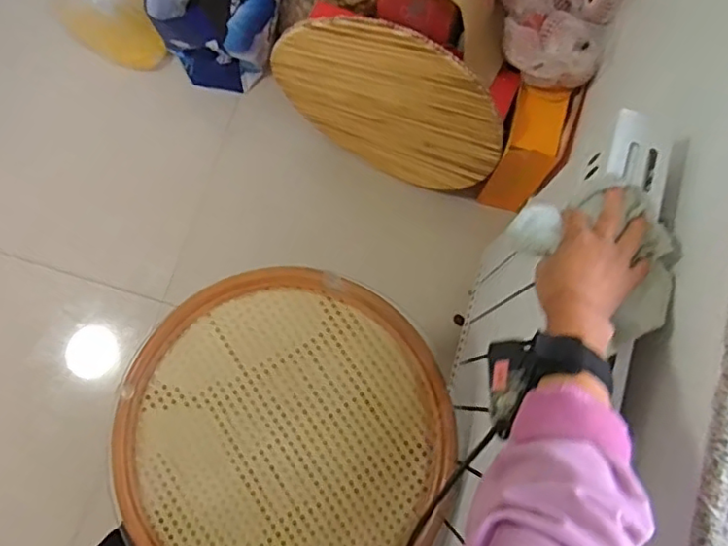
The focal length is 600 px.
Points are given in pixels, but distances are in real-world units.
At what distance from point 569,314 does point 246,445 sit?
51.4cm

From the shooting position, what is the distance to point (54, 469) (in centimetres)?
160.5

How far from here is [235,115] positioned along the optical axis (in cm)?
144.3

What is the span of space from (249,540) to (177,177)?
981 millimetres

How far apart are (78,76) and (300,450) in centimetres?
122.5

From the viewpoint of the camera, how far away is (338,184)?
1456 mm

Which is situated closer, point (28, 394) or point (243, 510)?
point (243, 510)

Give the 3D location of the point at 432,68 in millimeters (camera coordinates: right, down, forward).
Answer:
(114, -346, 1012)

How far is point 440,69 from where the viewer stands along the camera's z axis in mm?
1008

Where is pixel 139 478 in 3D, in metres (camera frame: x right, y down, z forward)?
(-0.303, 0.276, 0.798)

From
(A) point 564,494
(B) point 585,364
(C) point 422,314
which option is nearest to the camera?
(A) point 564,494

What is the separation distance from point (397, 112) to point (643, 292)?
2.344 ft

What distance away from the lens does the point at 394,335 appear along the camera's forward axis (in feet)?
2.786

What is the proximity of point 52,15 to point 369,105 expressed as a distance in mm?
940

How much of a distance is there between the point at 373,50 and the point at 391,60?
36mm

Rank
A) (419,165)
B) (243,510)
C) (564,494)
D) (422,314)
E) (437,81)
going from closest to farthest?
(564,494)
(243,510)
(437,81)
(419,165)
(422,314)

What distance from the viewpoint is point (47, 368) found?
160.6 cm

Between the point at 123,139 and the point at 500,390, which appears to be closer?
the point at 500,390

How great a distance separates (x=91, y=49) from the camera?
1507 mm

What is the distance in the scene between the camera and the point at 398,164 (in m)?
1.346

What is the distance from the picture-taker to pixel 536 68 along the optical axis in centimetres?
109.8

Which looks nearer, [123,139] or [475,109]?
[475,109]

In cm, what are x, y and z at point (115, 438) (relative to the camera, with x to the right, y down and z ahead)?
(-33.9, 22.5, 80.5)
